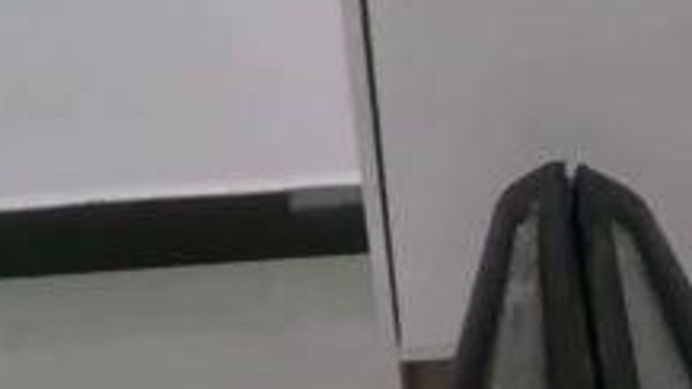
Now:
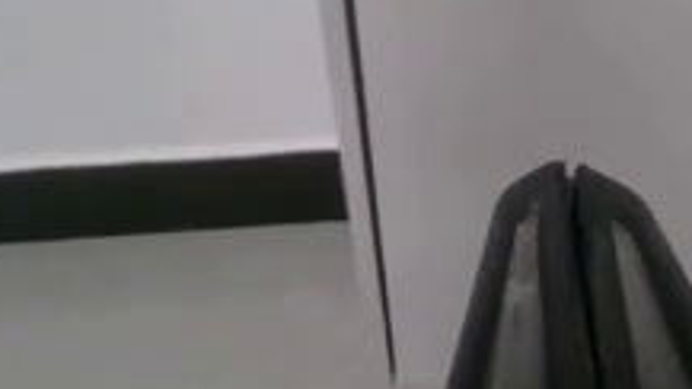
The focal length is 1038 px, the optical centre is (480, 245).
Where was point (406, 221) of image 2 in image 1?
[410, 190]
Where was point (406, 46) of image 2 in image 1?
[410, 36]
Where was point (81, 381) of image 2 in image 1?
[123, 384]
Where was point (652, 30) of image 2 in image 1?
[598, 23]
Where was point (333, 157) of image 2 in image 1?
[352, 188]
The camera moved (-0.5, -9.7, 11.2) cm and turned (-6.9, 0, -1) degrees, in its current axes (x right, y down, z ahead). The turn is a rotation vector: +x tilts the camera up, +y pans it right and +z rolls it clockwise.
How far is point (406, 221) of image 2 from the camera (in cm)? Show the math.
In image 1: (410, 190)
Lens distortion: small
Without the rotation = (410, 190) rotated by (6.9, 0, 1) degrees = (411, 62)
Disparity in y = 62 - 221 = -159 px
Pixels from centre = 62 - 245 = -183 px
Depth = (focal length * move down - pixels from centre * move ahead) / disparity = (1038 * (-9.7) - (-183) * 11.2) / (-159) = (-10068.6 - (-2049.6)) / (-159) = -8019 / (-159) = 50.4 cm
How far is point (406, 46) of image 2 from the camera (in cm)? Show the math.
In image 1: (410, 36)
Lens distortion: small
Without the rotation = (410, 36) rotated by (6.9, 0, 1) degrees = (413, -99)
Disparity in y = -99 - 46 = -145 px
Pixels from centre = -99 - 245 = -344 px
Depth = (focal length * move down - pixels from centre * move ahead) / disparity = (1038 * (-9.7) - (-344) * 11.2) / (-145) = (-10068.6 - (-3852.8)) / (-145) = -6215.8 / (-145) = 42.9 cm
